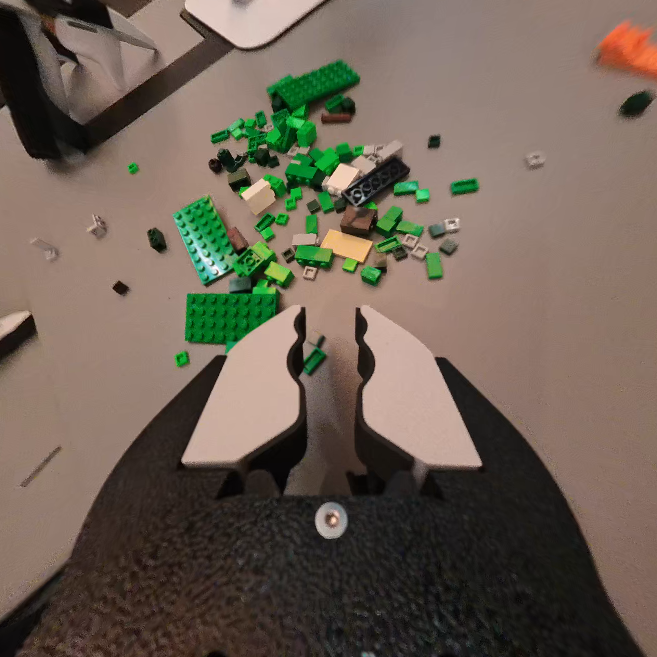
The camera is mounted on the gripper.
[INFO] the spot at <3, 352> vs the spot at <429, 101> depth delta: 4.4 centimetres.
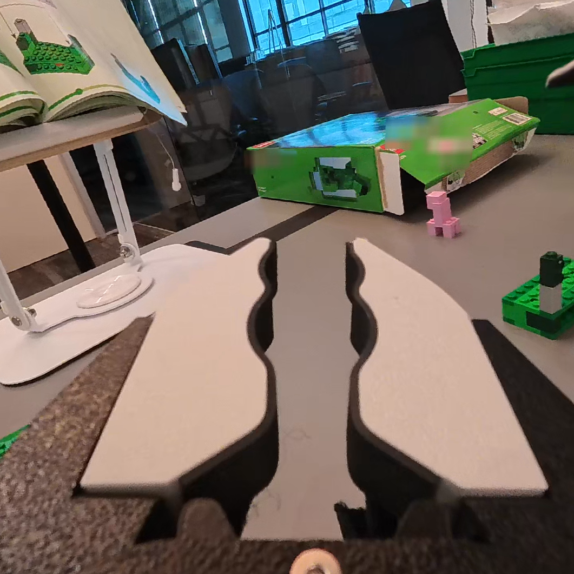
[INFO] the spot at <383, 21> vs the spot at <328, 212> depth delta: 82.5 centimetres.
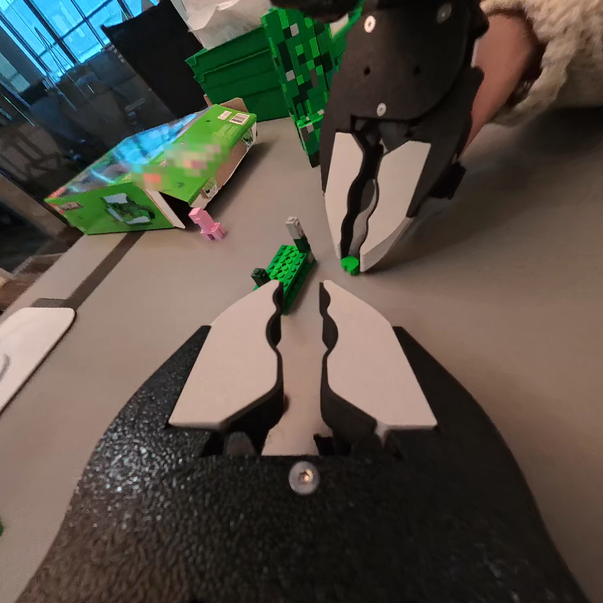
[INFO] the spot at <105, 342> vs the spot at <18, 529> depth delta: 9.5 centimetres.
